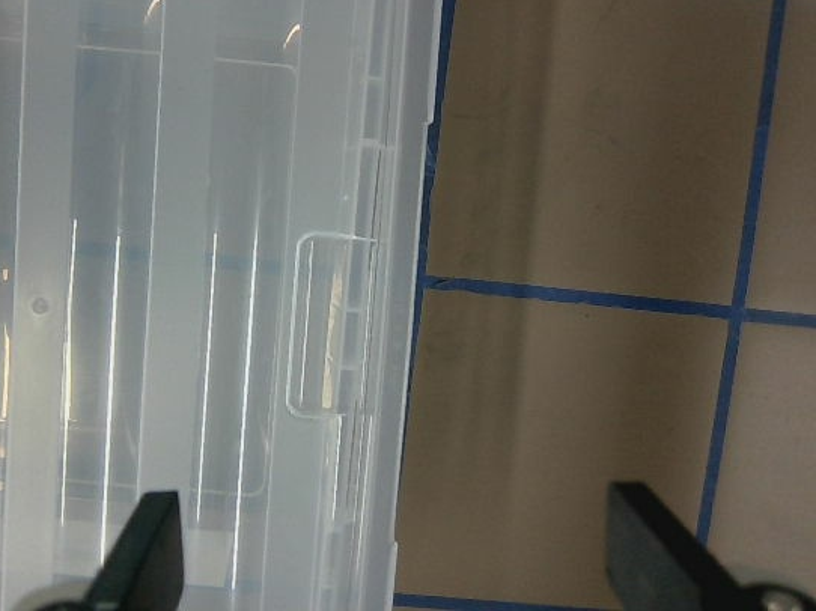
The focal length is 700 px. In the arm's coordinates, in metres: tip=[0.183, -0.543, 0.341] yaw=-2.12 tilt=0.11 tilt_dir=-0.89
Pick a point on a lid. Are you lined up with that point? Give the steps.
Lid: pixel (142, 107)
Going straight down, the gripper lands at: (339, 326)
Error right in the image ≈ -0.131 m
Error up in the image ≈ 0.154 m
Image right, in the arm's axes = (cos(yaw), sin(yaw)) = (cos(-2.12), sin(-2.12)) = (-0.522, -0.853)
Image up, in the arm's axes = (-sin(yaw), cos(yaw)) = (0.853, -0.522)
Move = error right × image right + error up × image up = -0.131 × (-0.522, -0.853) + 0.154 × (0.853, -0.522) = (0.200, 0.031) m
New position = tip + move = (0.183, -0.543) + (0.200, 0.031) = (0.383, -0.512) m
Length of the move = √(0.200² + 0.031²) = 0.202 m
Lined up (within 0.02 m)? 0.202 ≥ 0.02, so no
